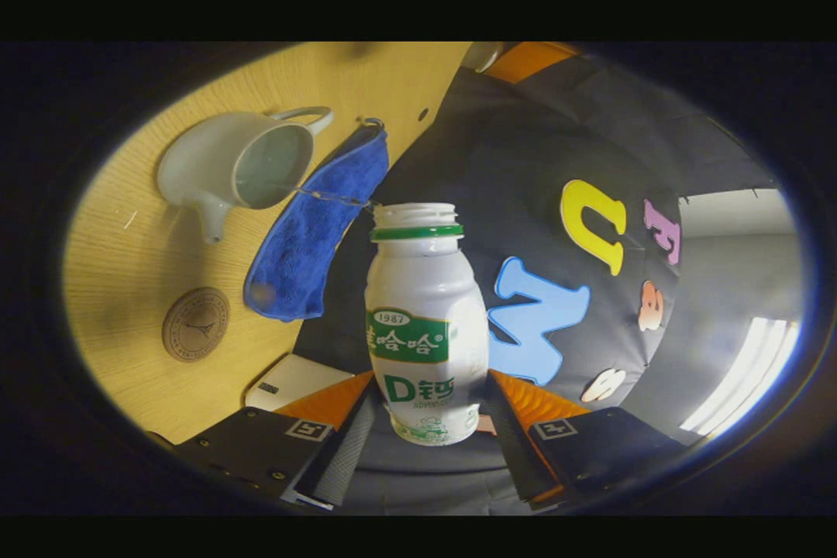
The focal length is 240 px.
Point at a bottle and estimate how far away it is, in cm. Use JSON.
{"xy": [427, 315], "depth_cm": 9.3}
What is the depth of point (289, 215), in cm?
22.4
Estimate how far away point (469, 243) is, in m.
0.534
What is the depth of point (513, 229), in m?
0.532
